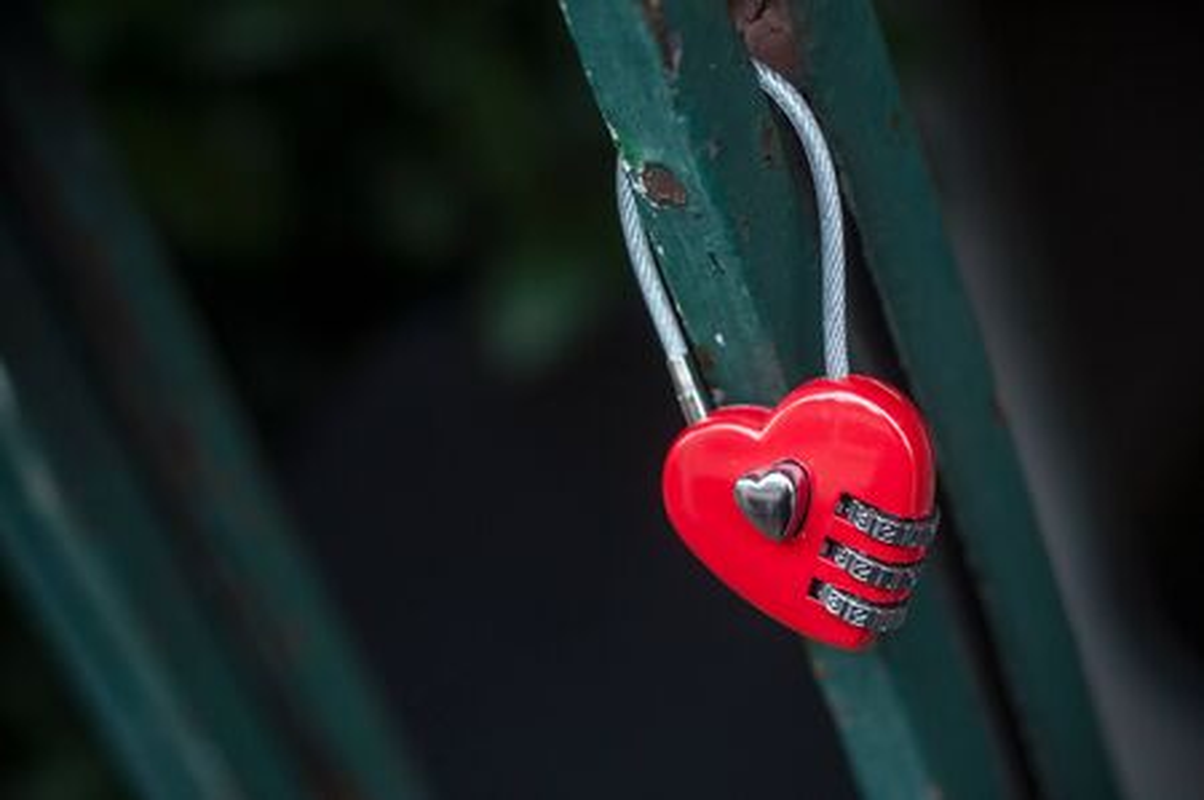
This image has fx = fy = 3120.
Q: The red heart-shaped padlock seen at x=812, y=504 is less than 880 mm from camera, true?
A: Yes.
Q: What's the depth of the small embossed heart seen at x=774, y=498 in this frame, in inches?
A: 18.0 in.
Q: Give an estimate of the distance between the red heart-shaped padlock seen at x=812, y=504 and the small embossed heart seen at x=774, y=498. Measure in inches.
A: 0.2 in.
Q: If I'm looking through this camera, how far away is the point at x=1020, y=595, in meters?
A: 0.541 m.
